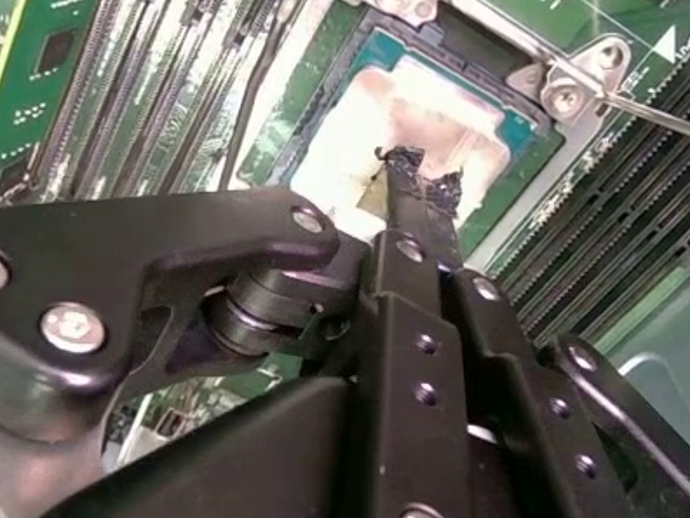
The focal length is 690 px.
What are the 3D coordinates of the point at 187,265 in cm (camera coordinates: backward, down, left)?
(-9.2, 0.1, 2.1)

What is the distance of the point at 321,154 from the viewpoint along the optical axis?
0.17m

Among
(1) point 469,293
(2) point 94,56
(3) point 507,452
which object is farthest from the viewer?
(2) point 94,56

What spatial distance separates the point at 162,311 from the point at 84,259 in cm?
1.9

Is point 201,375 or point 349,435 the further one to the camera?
point 201,375

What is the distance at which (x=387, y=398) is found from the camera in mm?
78

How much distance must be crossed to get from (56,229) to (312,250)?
0.130 ft

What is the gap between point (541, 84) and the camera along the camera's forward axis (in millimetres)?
159

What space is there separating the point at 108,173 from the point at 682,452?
0.14 metres

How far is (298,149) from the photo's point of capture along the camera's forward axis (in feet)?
0.56

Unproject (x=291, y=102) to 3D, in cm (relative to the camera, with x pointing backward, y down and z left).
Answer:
(-16.4, -3.7, 1.3)

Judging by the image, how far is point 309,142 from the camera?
168mm

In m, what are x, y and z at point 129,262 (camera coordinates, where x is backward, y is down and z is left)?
(-0.084, 0.000, 0.026)

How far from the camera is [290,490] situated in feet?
0.23

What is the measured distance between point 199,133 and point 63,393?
0.370 feet

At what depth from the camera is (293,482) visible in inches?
2.77

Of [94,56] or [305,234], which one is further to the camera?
[94,56]

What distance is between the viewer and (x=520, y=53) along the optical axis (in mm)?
156

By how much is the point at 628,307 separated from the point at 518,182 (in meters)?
0.05

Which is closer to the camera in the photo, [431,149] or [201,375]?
[201,375]

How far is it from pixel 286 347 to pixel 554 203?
9.7 cm

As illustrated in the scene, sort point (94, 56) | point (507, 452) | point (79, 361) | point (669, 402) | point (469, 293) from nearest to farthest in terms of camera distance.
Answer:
point (79, 361), point (507, 452), point (469, 293), point (94, 56), point (669, 402)

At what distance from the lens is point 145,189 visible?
17.8cm
